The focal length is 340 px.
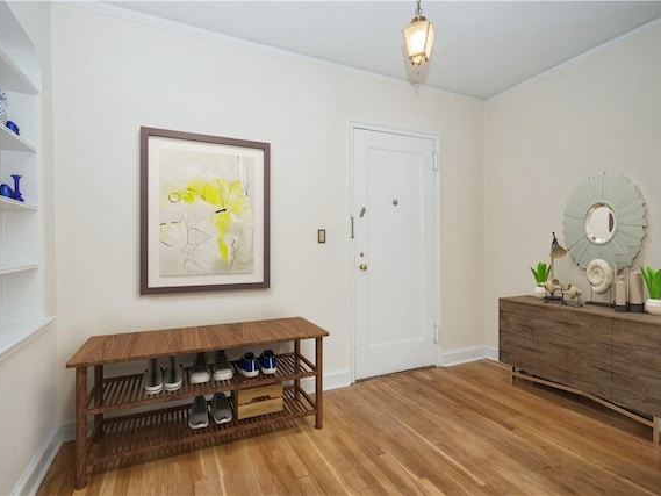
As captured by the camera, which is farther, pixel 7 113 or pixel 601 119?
pixel 601 119

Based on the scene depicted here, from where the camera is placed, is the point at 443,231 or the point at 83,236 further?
the point at 443,231

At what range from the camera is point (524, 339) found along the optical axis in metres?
2.65

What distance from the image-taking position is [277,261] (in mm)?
2461

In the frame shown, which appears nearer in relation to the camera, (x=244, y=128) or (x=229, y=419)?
(x=229, y=419)

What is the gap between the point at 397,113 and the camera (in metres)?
2.96

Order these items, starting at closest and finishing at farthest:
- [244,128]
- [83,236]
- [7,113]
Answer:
1. [7,113]
2. [83,236]
3. [244,128]

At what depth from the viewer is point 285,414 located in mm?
2040

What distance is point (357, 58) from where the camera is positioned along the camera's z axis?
2.61 meters

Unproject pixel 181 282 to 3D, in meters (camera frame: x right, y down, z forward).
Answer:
(-0.94, 0.22, 2.14)

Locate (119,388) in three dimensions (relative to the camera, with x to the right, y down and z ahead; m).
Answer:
(-1.19, 0.79, 1.89)

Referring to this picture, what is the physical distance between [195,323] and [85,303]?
63 centimetres

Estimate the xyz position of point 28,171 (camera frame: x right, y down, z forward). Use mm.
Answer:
(-1520, -386, 1674)

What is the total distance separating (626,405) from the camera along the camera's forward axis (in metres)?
2.09

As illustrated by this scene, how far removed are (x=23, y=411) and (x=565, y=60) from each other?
4.05 meters

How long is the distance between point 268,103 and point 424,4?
114 cm

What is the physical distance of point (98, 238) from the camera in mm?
1961

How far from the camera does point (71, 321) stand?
1910 mm

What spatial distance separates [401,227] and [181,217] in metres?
1.76

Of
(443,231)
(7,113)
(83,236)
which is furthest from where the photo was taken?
(443,231)

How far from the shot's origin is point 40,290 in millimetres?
1702

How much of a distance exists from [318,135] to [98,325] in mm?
1936

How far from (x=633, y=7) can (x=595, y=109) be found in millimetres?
653
